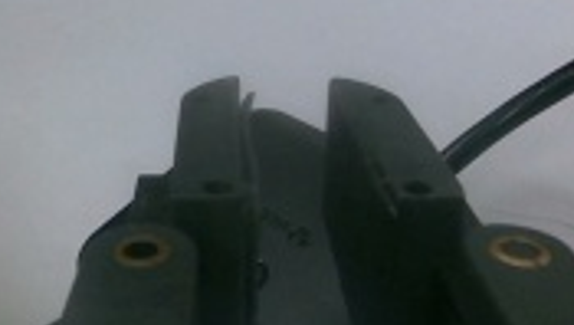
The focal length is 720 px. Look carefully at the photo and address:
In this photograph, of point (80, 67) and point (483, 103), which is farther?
point (80, 67)

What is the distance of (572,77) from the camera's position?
18.2cm

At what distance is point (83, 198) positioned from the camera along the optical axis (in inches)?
8.93

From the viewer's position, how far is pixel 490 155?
0.227m

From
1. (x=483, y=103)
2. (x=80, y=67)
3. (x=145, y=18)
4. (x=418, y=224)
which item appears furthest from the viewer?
(x=145, y=18)

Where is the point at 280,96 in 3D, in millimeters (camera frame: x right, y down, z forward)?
(-3, -24, 256)

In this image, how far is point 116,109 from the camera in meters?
0.257

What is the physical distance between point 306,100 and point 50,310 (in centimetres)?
11.1

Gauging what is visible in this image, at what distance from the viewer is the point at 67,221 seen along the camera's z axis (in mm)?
220

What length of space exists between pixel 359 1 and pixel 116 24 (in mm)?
103

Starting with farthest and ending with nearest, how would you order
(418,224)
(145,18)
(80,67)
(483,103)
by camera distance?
(145,18)
(80,67)
(483,103)
(418,224)

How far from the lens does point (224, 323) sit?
8.1 centimetres

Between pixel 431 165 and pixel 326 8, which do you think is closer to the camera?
pixel 431 165

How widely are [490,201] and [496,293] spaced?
152 mm

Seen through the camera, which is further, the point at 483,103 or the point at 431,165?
the point at 483,103

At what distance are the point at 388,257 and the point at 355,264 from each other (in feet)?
0.049

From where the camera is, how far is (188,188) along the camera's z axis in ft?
0.261

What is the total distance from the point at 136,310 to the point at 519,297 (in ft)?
0.111

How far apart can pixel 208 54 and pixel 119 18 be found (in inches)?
2.03

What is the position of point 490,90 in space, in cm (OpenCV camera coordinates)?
(6.8, -2.5, 24.8)

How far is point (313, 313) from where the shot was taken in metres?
0.118

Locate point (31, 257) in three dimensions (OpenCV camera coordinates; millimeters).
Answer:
(-77, 28, 211)

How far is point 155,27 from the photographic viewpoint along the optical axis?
29.3 cm
